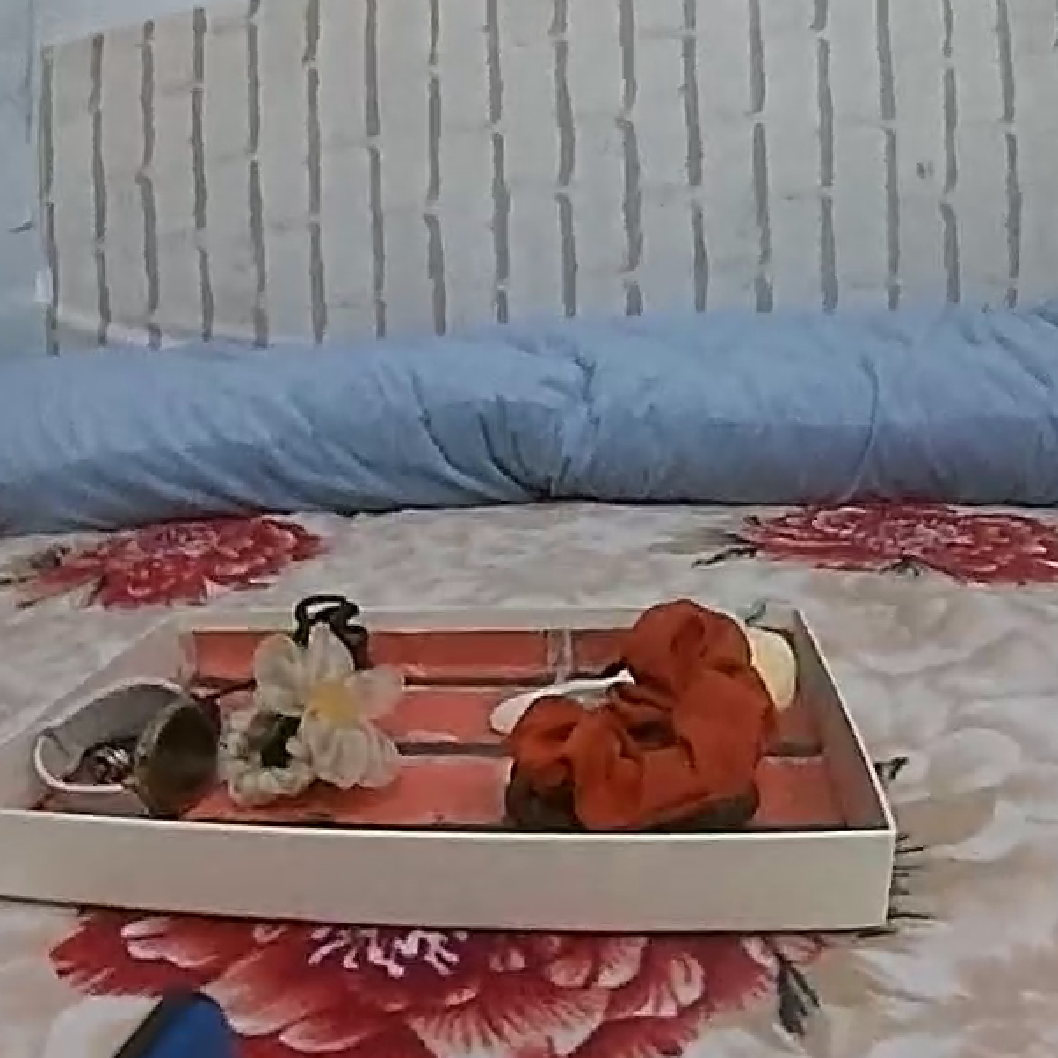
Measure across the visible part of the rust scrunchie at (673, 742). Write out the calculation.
True size ~ 8.8 cm
Edges: (514, 729), (773, 703)
Size in pixels = sqrt((773 - 514)**2 + (729 - 703)**2) = 260 px
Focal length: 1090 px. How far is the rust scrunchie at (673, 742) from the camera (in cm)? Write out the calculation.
Depth = focal length * true size / size in pixels = 1090 * 8.8 / 260 = 36.9 cm
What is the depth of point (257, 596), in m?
0.701
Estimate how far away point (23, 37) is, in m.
1.135
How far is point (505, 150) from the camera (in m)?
1.232
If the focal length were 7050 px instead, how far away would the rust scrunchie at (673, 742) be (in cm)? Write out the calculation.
Depth = focal length * true size / size in pixels = 7050 * 8.8 / 260 = 238.6 cm
